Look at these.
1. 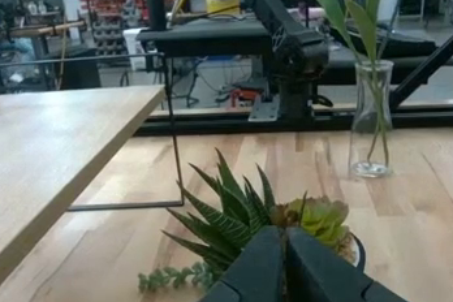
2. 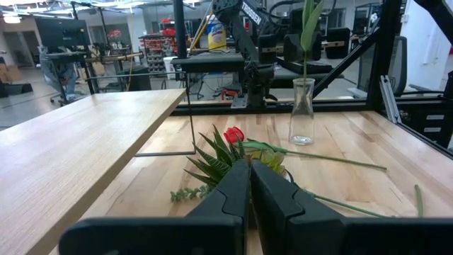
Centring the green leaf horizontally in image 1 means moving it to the left.
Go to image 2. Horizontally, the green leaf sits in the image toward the right.
